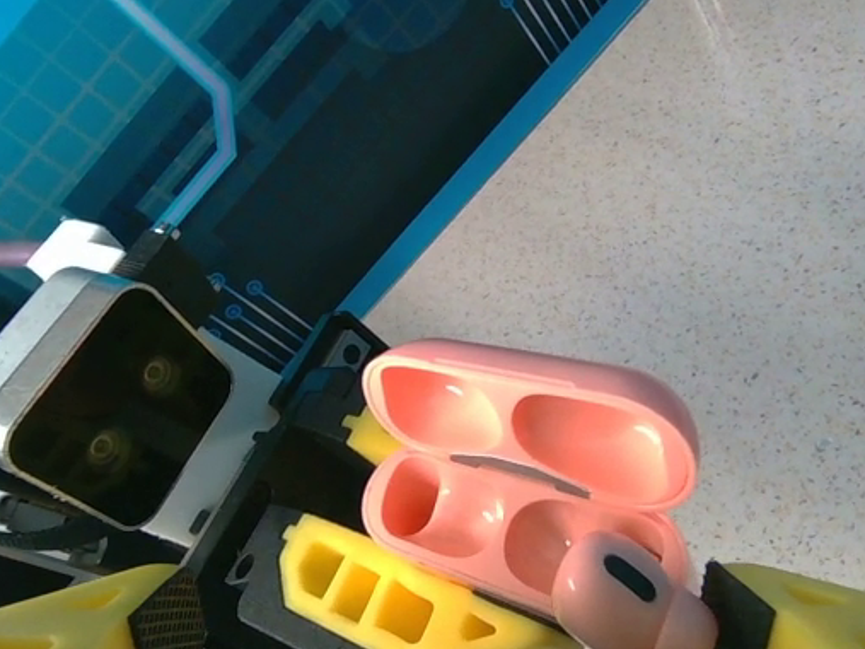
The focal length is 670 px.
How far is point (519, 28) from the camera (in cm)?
76.8
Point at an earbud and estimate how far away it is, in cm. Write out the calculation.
Pixel: (618, 605)
Edges: (558, 569), (714, 647)
Size in pixels = sqrt((714 - 558)^2 + (647 - 569)^2) = 174 px
True size: about 2.2 cm
Depth = focal length * true size / size in pixels = 670 * 2.2 / 174 = 8.5 cm
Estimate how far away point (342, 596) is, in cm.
13.7
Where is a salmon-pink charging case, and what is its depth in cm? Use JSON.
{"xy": [580, 444], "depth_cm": 10.1}
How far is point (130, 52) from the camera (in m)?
0.607
